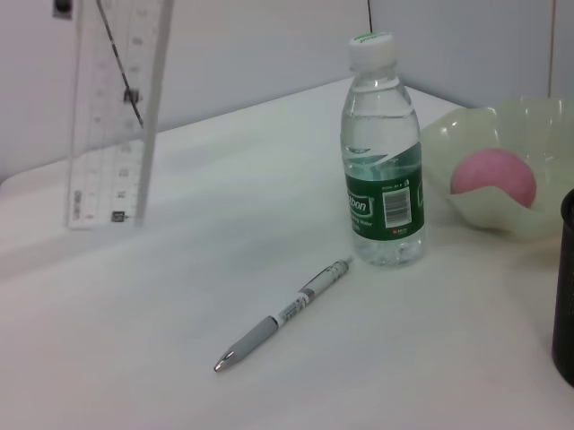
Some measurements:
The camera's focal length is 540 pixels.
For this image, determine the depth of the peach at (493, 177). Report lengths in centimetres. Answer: Approx. 44.1 centimetres
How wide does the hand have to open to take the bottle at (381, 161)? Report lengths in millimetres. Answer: Approx. 57 millimetres
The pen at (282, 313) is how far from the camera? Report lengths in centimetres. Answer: Approx. 40.4 centimetres
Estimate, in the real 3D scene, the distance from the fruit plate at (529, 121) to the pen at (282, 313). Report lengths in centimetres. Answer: Approx. 32.8 centimetres
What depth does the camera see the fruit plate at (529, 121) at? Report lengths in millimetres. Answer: Approx. 546 millimetres
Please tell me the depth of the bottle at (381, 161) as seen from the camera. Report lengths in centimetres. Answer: Approx. 39.7 centimetres
